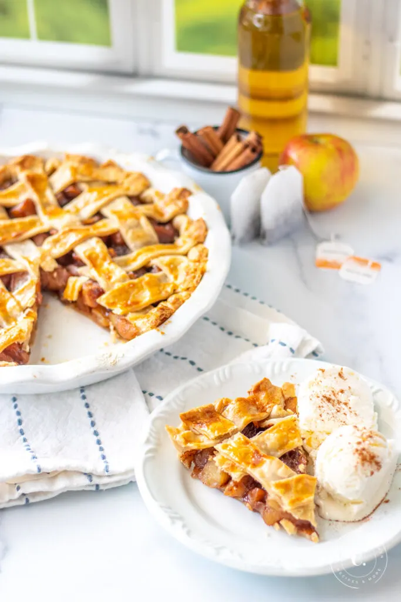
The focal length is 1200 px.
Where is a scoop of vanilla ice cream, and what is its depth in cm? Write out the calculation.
Position in the image: (334, 401)
Edge pixels: (297, 401), (373, 400)
Apparent size = sqrt((373 - 297)^2 + (401 - 400)^2) = 76 px
Actual size: about 5.1 cm
Depth = focal length * actual size / apparent size = 1200 * 5.1 / 76 = 80.5 cm
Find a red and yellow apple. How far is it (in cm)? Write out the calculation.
Position in the image: (323, 168)
Edge pixels: (303, 134), (343, 201)
Apparent size = sqrt((343 - 303)^2 + (201 - 134)^2) = 78 px
Actual size: about 6.8 cm
Depth = focal length * actual size / apparent size = 1200 * 6.8 / 78 = 104.6 cm
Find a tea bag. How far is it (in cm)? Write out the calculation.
Position in the image: (282, 204)
Edge pixels: (270, 244), (292, 166)
Apparent size = sqrt((292 - 270)^2 + (244 - 166)^2) = 81 px
Actual size: about 6.9 cm
Depth = focal length * actual size / apparent size = 1200 * 6.9 / 81 = 102.2 cm
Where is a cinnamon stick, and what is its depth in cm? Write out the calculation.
Position in the image: (195, 147)
Edge pixels: (178, 127), (209, 164)
Apparent size = sqrt((209 - 178)^2 + (164 - 127)^2) = 48 px
Actual size: about 4.2 cm
Depth = focal length * actual size / apparent size = 1200 * 4.2 / 48 = 105.0 cm
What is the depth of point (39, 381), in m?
0.863
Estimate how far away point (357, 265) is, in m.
1.018
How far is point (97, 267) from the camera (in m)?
0.977
